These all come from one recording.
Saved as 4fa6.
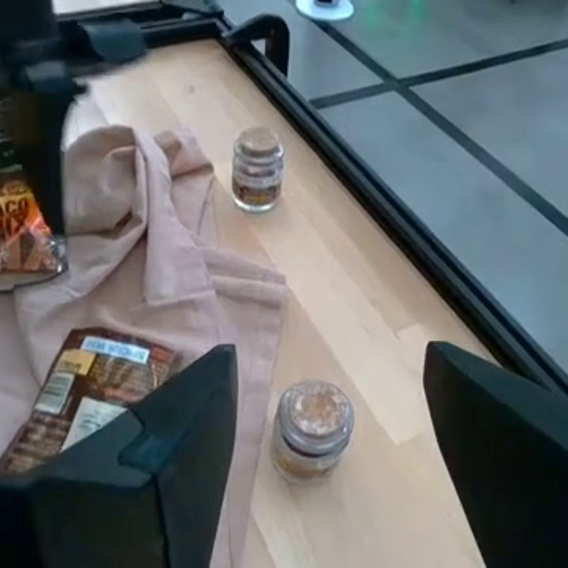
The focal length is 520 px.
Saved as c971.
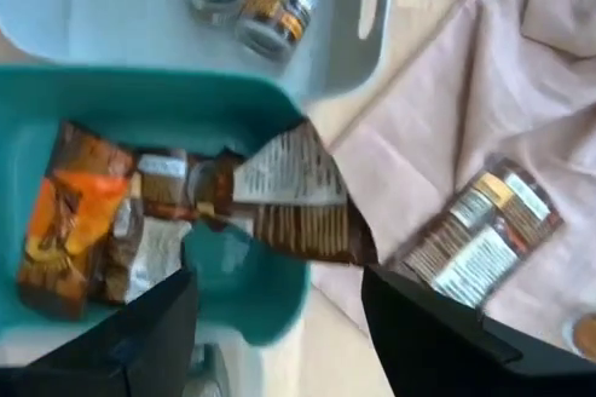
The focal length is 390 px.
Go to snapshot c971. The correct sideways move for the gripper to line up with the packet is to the right.
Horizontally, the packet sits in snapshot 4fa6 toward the left.
